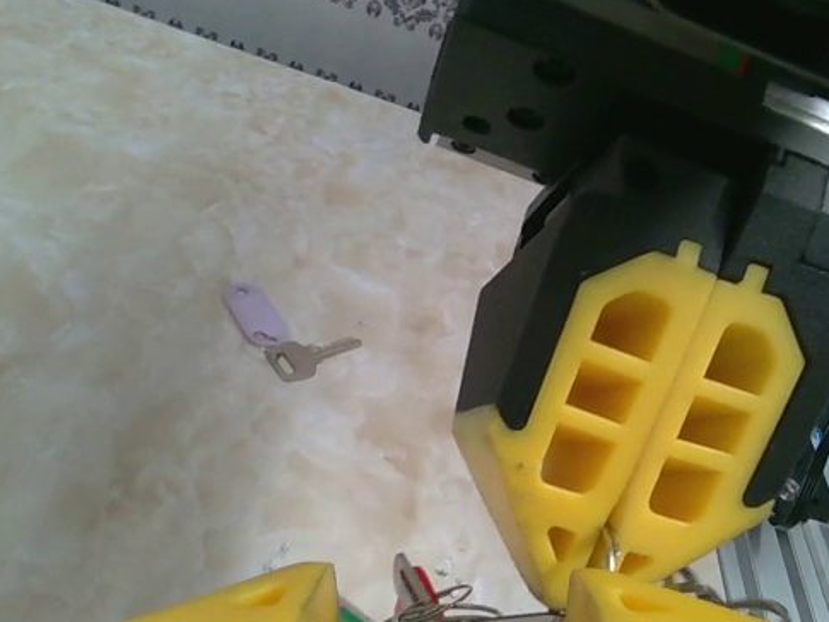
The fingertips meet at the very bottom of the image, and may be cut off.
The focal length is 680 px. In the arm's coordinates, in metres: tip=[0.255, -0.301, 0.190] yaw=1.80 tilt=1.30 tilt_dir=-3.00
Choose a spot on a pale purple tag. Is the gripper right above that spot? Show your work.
Pale purple tag: at (257, 315)
Going straight down, the gripper lands: below the image
Offset right in the image: about -0.059 m
Offset up in the image: about 0.238 m
Image right, in the arm's axes = (cos(yaw), sin(yaw)) = (cos(1.80), sin(1.80)) = (-0.227, 0.974)
Image up, in the arm's axes = (-sin(yaw), cos(yaw)) = (-0.974, -0.227)
Move = offset right * image right + offset up * image up = -0.059 * (-0.227, 0.974) + 0.238 * (-0.974, -0.227) = (-0.218, -0.111) m
Goal = tip + move = (0.255, -0.301) + (-0.218, -0.111) = (0.037, -0.412) m
Length of the move = sqrt((-0.218)^2 + (-0.111)^2) = 0.245 m
Lined up (within 0.02 m)? 0.245 >= 0.02, so no
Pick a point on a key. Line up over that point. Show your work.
Key: at (294, 361)
Going straight down, the gripper lands: below the image
Offset right in the image: about -0.033 m
Offset up in the image: about 0.210 m
Image right, in the arm's axes = (cos(yaw), sin(yaw)) = (cos(1.80), sin(1.80)) = (-0.227, 0.974)
Image up, in the arm's axes = (-sin(yaw), cos(yaw)) = (-0.974, -0.227)
Move = offset right * image right + offset up * image up = -0.033 * (-0.227, 0.974) + 0.210 * (-0.974, -0.227) = (-0.197, -0.080) m
Goal = tip + move = (0.255, -0.301) + (-0.197, -0.080) = (0.058, -0.381) m
Length of the move = sqrt((-0.197)^2 + (-0.080)^2) = 0.213 m
Lined up before moving (within 0.02 m)? 0.213 >= 0.02, so no
